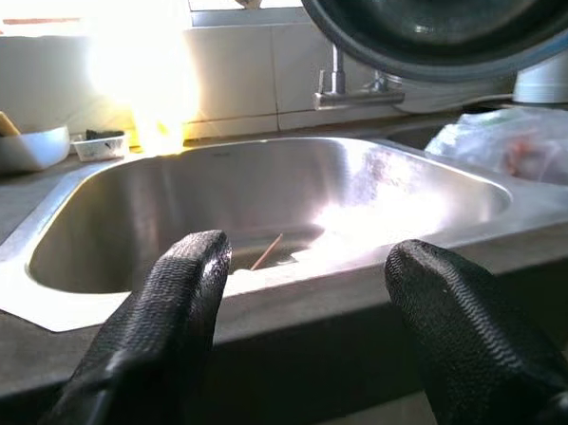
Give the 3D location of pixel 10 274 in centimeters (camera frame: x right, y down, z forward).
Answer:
(-19.2, 4.4, 27.1)

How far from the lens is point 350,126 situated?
29.26 inches

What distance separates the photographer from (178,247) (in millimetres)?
87

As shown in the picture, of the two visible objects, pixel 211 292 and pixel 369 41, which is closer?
pixel 211 292

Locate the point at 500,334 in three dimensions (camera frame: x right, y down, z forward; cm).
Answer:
(3.4, 1.9, 6.1)

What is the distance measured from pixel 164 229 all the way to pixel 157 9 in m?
0.40

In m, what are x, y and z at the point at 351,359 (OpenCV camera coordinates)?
(0.038, 0.082, 0.216)

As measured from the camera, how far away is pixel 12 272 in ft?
0.90

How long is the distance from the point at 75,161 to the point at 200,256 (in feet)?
2.04

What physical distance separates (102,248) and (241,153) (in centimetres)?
28.4

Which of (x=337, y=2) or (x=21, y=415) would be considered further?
(x=337, y=2)

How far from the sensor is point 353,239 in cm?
65.8

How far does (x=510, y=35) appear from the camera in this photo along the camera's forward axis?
18.3cm

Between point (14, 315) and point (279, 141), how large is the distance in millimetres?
525

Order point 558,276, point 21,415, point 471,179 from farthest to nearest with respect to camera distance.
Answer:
point 471,179, point 558,276, point 21,415

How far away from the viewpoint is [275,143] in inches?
27.21

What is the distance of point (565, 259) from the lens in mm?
245

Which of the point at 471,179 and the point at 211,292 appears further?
the point at 471,179

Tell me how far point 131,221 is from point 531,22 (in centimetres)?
55.2

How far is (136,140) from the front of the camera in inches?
26.63

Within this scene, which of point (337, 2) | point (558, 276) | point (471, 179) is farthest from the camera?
point (471, 179)

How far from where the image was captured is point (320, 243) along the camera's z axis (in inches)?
27.41

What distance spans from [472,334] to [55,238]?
1.293ft
